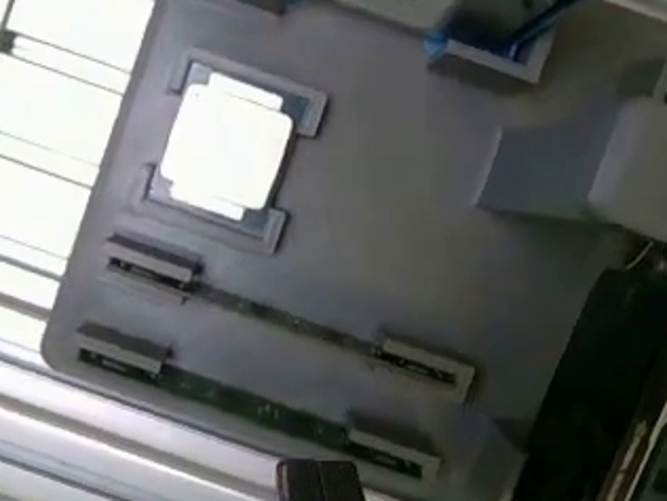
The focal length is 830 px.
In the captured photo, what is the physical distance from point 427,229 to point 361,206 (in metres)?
0.03

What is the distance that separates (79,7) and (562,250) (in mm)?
213

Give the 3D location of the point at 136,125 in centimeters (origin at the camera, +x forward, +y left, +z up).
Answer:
(31.8, 7.7, 4.9)

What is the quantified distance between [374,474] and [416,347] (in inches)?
2.34

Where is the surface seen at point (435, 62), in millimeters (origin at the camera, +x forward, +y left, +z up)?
(311, -38, 70)

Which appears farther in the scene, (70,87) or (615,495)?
(70,87)

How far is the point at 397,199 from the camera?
0.33 metres

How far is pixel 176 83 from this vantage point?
0.31 meters

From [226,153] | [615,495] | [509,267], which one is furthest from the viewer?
[509,267]

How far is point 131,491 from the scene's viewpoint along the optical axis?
1.128ft

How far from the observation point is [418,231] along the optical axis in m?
0.33

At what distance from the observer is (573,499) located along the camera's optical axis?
278 millimetres

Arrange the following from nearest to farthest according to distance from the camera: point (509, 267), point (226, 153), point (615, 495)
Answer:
point (615, 495) → point (226, 153) → point (509, 267)

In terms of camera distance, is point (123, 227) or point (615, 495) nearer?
point (615, 495)

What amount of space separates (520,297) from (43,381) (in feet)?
0.64

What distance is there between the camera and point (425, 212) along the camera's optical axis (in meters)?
0.33

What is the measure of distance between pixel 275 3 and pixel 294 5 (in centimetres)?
2.1

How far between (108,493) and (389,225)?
0.530 feet

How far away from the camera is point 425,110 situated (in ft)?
1.07

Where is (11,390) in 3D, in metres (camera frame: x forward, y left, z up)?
(0.332, 0.133, -0.058)

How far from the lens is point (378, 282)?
0.33m

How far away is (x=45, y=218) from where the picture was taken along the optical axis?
327 mm
